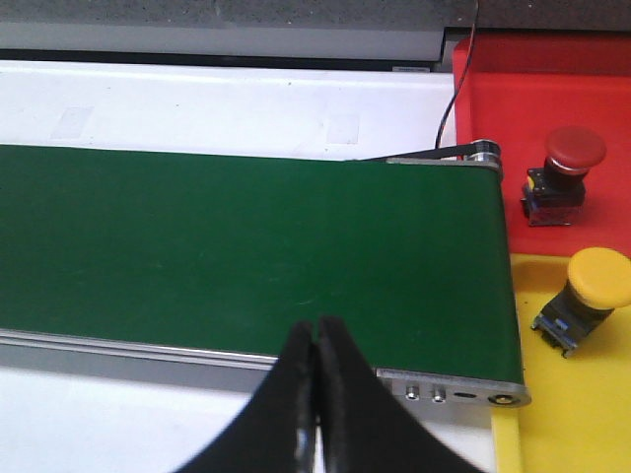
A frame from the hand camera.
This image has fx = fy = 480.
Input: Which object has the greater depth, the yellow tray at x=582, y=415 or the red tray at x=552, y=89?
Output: the red tray
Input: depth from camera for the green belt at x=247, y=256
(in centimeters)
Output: about 30.9 cm
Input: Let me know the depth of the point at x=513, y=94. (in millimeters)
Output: about 475 mm
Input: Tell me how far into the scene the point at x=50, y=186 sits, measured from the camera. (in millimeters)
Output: about 359 mm
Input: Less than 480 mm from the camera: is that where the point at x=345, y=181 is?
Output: yes
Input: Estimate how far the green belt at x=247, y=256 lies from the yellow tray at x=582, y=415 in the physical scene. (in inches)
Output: about 9.0 in
